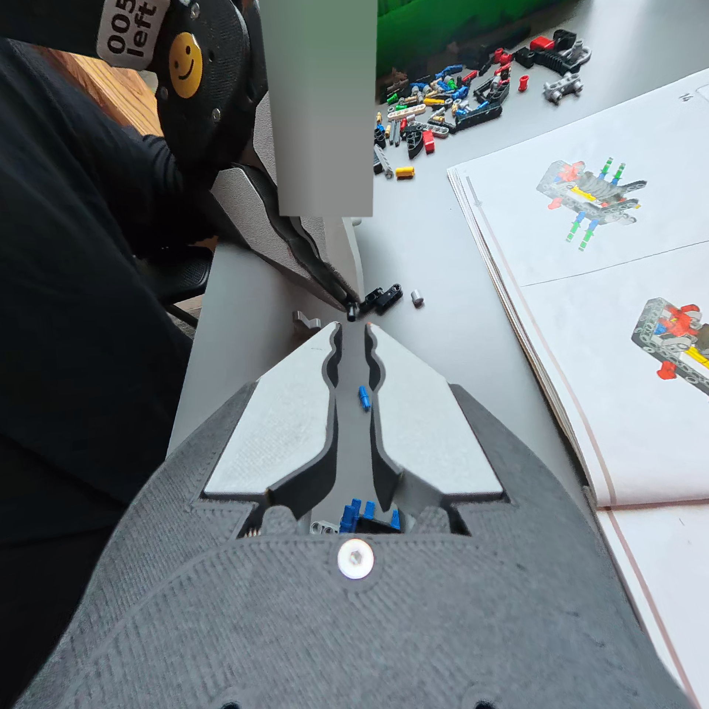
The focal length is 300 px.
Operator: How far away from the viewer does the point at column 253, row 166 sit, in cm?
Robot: The point at column 253, row 166 sits about 16.2 centimeters away.
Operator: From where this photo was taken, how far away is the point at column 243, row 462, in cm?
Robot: Its depth is about 7.0 centimeters.
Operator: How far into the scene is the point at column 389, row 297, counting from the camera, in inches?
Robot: 8.6 inches.
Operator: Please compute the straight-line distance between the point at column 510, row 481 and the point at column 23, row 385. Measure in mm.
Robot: It's about 289 millimeters.
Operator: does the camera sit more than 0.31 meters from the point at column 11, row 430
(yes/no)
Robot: No.
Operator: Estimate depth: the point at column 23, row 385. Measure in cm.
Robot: That's 19.9 centimeters.
